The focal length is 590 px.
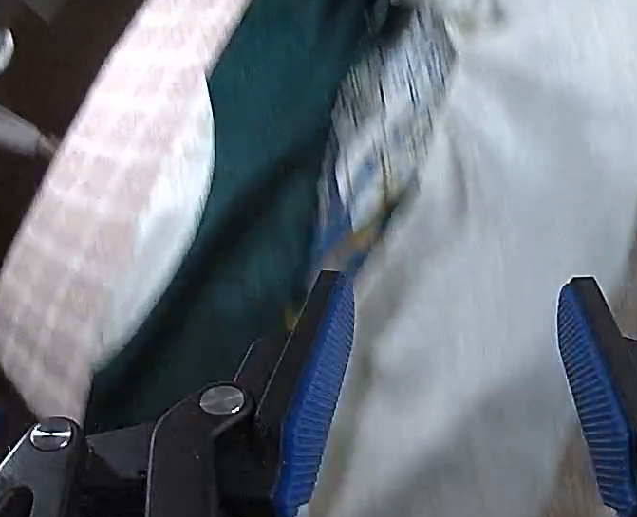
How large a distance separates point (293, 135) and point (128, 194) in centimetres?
12.6

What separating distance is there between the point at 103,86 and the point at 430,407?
358 millimetres

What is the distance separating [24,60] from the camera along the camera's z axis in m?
1.353

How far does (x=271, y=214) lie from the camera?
265mm

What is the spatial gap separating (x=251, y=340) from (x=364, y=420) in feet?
0.213

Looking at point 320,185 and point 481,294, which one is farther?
point 320,185

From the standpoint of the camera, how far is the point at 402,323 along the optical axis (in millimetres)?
213

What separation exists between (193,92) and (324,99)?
11.1cm

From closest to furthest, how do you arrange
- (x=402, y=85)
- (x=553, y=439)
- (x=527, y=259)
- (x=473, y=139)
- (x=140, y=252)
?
(x=553, y=439), (x=527, y=259), (x=473, y=139), (x=402, y=85), (x=140, y=252)

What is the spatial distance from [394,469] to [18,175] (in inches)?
42.94

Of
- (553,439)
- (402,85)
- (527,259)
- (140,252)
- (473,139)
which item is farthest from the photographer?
(140,252)

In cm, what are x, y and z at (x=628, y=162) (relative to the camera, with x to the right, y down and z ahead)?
(11.1, -3.2, 18.6)

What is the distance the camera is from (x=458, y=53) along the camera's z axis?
24.6 cm

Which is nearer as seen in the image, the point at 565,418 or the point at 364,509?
the point at 565,418

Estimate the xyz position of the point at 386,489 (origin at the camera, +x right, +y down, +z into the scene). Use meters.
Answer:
(0.020, 0.083, 0.195)

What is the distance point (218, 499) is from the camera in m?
0.067

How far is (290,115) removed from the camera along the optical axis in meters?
0.286

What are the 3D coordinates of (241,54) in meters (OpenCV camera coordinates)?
(-0.049, -0.119, 0.332)

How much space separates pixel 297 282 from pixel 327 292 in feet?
0.448

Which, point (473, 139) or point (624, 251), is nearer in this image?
point (624, 251)

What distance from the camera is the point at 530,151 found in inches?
8.16

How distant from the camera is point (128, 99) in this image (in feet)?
1.284

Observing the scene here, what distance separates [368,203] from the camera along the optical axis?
0.805 feet
